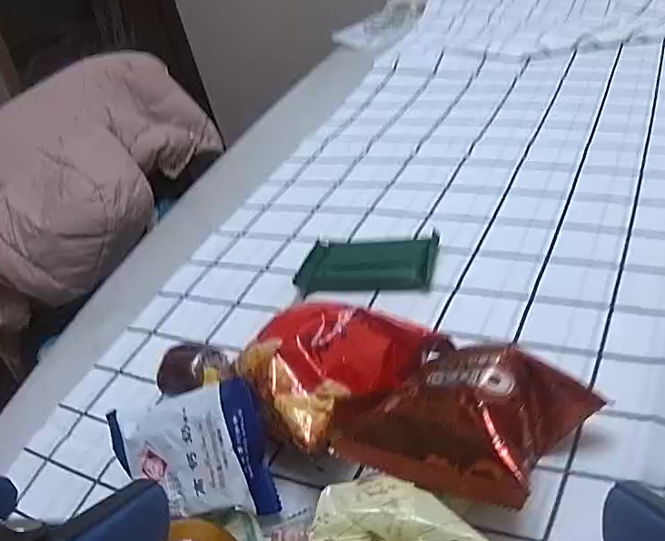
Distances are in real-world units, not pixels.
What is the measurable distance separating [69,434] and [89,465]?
3.8 cm

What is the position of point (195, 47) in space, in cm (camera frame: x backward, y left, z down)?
(-135.4, 29.1, -46.9)

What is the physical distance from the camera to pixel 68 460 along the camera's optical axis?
37.4 centimetres

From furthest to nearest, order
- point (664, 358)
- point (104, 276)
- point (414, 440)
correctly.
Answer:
1. point (104, 276)
2. point (664, 358)
3. point (414, 440)

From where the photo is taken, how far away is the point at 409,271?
418mm

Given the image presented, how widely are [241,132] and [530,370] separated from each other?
1.250 m

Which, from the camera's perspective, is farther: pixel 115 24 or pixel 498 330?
pixel 115 24

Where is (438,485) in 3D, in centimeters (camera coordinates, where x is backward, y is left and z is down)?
(-25.4, -4.1, 8.4)

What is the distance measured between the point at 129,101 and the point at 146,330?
0.776 meters

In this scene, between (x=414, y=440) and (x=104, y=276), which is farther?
(x=104, y=276)

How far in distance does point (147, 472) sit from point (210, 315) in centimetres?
16.1

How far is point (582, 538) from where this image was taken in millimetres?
253

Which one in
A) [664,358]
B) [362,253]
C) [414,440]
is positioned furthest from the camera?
[362,253]

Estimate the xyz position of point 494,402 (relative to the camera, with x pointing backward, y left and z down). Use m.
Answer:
(-0.257, -0.063, 0.051)

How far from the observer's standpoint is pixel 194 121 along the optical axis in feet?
3.817

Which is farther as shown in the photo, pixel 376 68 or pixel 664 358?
pixel 376 68

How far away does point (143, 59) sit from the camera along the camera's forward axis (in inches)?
44.38

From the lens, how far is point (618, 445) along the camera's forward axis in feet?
0.936

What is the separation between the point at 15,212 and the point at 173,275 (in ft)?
1.999

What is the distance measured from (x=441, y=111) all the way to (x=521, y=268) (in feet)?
0.875

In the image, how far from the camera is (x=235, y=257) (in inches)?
19.93

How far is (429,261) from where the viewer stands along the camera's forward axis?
42.3 cm

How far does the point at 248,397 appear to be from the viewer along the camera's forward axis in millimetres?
311
